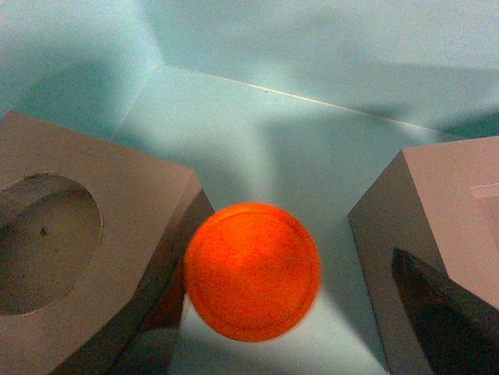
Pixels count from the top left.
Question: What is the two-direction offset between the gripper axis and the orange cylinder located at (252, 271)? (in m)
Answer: 0.007 metres to the left / 0.005 metres down.

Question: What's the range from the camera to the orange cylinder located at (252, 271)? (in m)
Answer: 0.103 metres.

